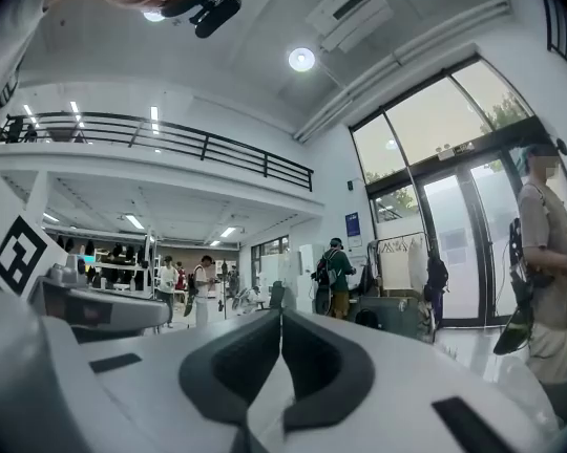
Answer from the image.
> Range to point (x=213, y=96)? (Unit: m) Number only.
3.08
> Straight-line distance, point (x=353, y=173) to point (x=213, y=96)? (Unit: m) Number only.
3.77
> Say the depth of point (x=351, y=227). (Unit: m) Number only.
3.03
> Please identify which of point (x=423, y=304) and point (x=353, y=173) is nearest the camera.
point (x=423, y=304)
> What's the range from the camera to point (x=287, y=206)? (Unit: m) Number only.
3.16
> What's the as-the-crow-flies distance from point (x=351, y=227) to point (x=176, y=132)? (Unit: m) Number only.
3.85
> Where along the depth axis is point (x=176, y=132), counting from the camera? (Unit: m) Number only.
2.42
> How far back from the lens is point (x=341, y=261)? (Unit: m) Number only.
2.38
